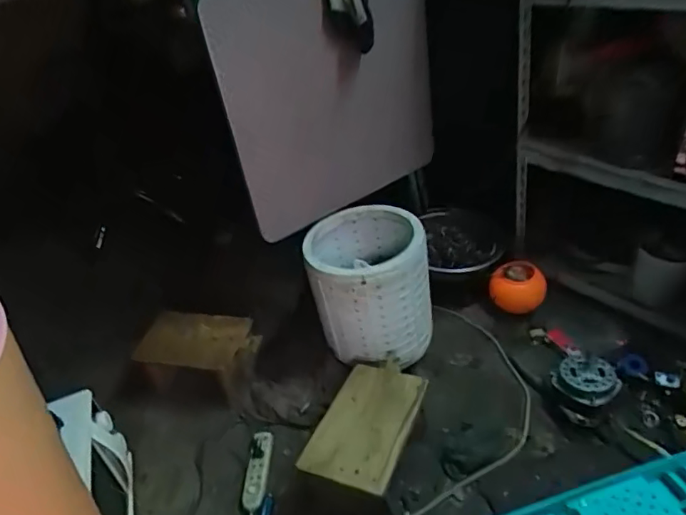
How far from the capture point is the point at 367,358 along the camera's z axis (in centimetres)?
133.7

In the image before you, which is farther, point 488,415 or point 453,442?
point 488,415

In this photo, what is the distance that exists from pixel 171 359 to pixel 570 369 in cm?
98.8

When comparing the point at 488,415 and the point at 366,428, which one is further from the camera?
the point at 488,415

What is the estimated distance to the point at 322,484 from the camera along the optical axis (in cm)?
112.8

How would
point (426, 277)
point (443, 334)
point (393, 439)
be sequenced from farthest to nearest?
point (443, 334), point (426, 277), point (393, 439)

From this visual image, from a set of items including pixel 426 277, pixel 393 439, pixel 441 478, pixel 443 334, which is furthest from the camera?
pixel 443 334

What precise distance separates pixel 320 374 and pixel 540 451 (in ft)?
1.816

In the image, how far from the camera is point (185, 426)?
138.9 centimetres

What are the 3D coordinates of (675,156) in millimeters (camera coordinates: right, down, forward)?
(723, -219, 1159)

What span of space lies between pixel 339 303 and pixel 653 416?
0.741 m

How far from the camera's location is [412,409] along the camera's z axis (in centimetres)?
108.8

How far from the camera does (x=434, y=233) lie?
1638 millimetres

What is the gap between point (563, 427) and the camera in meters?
1.213

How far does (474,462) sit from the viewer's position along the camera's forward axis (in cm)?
114.1

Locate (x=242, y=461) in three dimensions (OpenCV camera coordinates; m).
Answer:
(-0.239, 0.484, 1.263)

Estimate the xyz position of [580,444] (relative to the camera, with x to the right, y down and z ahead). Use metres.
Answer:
(0.522, 0.411, 1.175)

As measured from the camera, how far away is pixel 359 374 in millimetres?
1226

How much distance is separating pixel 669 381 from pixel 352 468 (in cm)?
77.5

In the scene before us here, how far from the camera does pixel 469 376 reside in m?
1.407

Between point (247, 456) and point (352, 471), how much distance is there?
361 millimetres

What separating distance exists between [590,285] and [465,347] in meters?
0.424

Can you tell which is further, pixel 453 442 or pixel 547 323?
pixel 547 323
